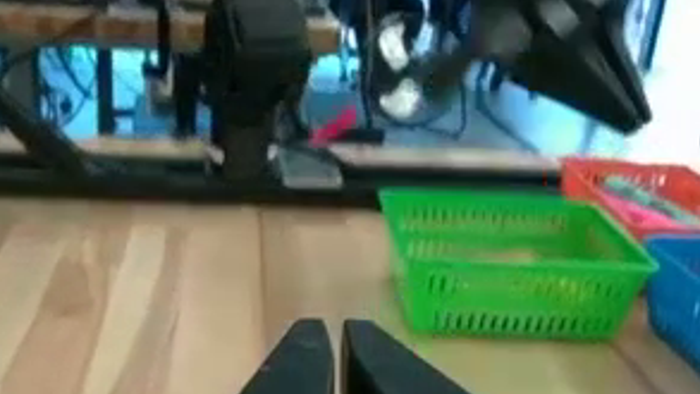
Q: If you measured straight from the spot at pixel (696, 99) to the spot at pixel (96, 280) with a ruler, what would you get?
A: 4.719 m
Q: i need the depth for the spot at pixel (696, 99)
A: 4.666 m
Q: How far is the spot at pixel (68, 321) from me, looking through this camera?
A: 0.447 m
